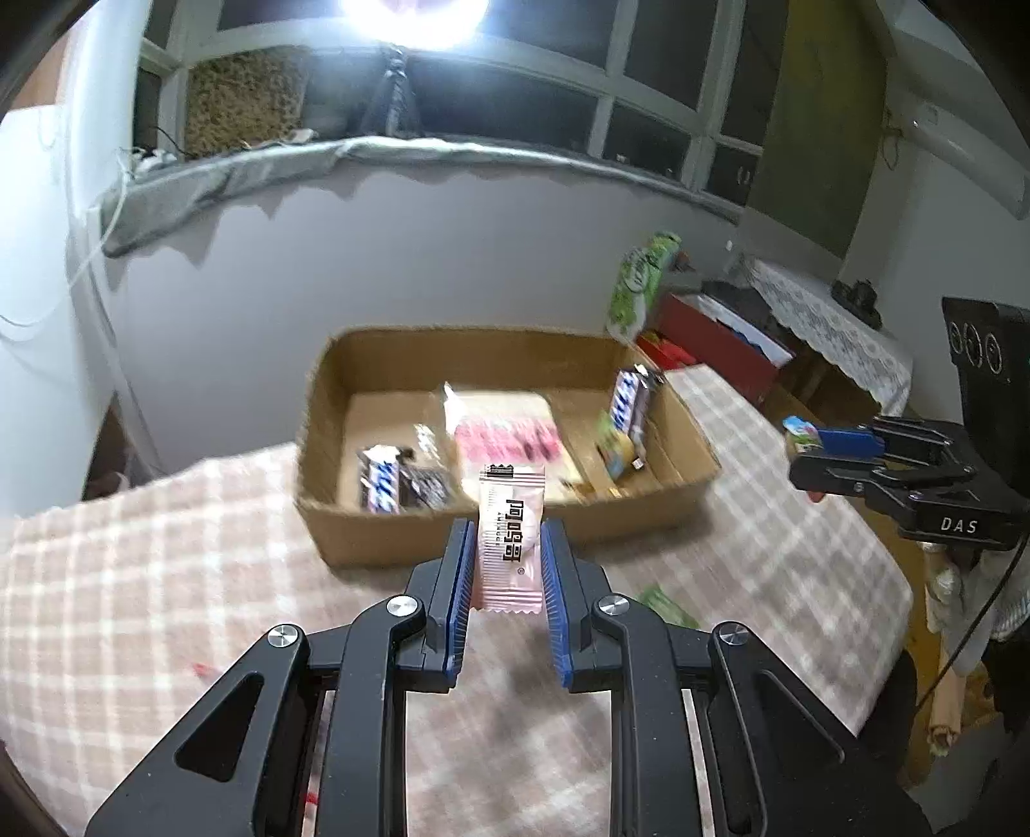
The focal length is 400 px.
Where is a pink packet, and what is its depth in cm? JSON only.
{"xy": [509, 585], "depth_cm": 11.5}
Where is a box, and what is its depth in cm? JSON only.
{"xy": [699, 324], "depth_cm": 79.5}
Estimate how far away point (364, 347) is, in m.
0.294
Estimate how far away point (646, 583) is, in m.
0.236
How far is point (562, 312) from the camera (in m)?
0.882
